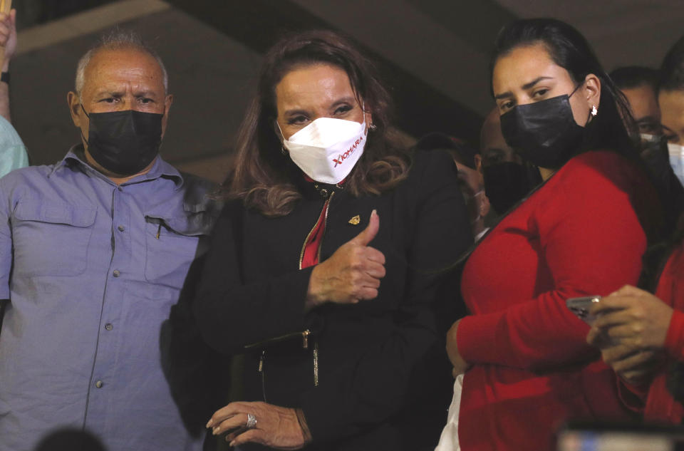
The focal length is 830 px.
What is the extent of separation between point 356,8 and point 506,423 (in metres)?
2.66

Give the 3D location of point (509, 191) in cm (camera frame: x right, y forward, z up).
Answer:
(54, 266, 11)

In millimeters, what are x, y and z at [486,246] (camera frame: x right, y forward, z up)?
(351, 2004, -52)

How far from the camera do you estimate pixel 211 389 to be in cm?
274

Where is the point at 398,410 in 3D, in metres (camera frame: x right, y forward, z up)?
(0.14, 2.10, -0.47)

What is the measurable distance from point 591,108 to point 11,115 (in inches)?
94.2

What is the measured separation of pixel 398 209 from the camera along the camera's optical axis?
228 cm

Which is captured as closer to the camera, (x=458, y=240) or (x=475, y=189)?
(x=458, y=240)

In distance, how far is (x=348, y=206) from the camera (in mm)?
2348

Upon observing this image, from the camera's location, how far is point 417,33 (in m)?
3.85

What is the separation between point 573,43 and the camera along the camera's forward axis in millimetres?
2154

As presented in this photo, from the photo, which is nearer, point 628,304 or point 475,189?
point 628,304

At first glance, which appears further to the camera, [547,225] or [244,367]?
[244,367]

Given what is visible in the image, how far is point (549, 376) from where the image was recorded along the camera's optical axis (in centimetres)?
182

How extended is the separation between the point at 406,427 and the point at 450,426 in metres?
0.20

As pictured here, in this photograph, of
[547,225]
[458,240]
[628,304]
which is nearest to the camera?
[628,304]

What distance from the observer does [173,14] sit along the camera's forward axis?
4500mm

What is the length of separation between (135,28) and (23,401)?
103 inches

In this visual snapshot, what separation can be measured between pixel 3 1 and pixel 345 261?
2091mm

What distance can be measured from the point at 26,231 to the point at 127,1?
2347 mm

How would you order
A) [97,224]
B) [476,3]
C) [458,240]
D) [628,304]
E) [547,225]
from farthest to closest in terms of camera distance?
[476,3], [97,224], [458,240], [547,225], [628,304]

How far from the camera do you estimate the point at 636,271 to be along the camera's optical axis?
1760mm

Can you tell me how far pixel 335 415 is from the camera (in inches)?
82.0
